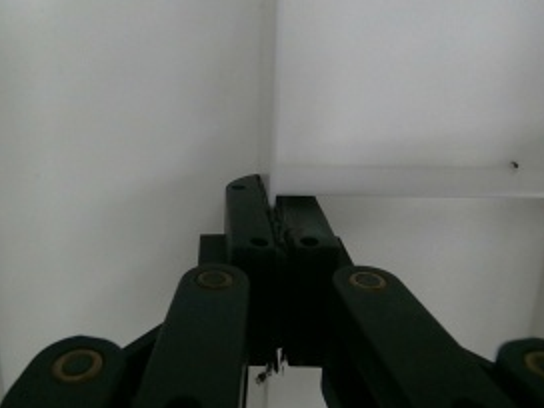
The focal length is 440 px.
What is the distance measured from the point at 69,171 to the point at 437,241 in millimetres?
147

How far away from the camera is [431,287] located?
0.18 meters

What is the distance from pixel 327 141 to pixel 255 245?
0.09 meters

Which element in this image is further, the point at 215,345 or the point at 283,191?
the point at 283,191

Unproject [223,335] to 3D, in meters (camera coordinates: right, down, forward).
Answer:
(-0.007, 0.018, 0.061)

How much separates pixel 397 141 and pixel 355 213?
1.24 inches

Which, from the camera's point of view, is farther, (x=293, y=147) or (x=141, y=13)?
(x=293, y=147)

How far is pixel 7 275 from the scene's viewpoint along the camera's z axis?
0.557ft

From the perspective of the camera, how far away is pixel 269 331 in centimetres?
8.5

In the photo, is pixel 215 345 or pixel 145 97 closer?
pixel 215 345

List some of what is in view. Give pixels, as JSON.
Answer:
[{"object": "thin upright divider", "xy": [445, 179]}]

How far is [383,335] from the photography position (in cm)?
6.2

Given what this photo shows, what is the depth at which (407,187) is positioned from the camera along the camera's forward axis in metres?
0.14

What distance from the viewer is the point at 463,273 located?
18.4cm

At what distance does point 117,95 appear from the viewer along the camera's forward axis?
154 millimetres

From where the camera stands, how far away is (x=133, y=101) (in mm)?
155

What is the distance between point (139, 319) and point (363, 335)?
14.2 cm

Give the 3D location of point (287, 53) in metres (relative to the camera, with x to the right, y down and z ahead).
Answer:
(0.005, -0.053, 0.151)
